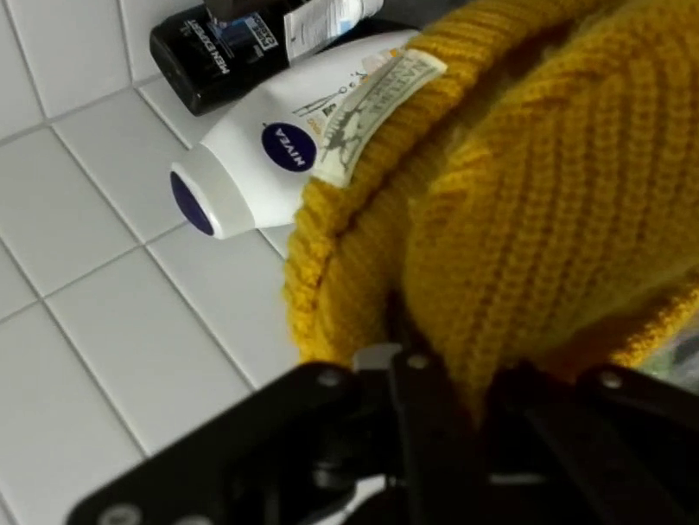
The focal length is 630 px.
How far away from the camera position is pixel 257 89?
0.450 m

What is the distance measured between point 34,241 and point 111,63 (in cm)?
15.6

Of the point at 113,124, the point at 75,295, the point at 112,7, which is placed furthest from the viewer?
the point at 113,124

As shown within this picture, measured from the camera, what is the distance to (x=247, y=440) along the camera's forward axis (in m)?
0.100

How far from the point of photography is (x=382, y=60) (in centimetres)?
47.5

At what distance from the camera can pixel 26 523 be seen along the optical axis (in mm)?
342

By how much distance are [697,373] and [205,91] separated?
36.4cm

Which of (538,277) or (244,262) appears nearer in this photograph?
(538,277)

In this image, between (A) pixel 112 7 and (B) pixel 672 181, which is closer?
(B) pixel 672 181

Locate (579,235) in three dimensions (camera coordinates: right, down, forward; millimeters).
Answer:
(43, -5, 122)

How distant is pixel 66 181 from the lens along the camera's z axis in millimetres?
458

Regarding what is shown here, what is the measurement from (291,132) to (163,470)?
0.365 metres

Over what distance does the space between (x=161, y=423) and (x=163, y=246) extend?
12.8cm

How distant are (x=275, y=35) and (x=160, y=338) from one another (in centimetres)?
25.1

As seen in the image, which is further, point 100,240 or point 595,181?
point 100,240

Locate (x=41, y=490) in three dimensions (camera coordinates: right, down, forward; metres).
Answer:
(-0.176, 0.131, 0.352)

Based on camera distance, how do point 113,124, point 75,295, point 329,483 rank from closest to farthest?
1. point 329,483
2. point 75,295
3. point 113,124

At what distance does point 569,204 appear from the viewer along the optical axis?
122mm

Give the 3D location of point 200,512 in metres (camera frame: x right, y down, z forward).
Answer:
(-0.020, 0.034, 0.085)

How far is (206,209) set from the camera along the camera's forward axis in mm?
399

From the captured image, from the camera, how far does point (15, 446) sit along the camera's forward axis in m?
0.361

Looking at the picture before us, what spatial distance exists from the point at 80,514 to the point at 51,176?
1.410ft

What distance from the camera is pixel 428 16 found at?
0.490 meters
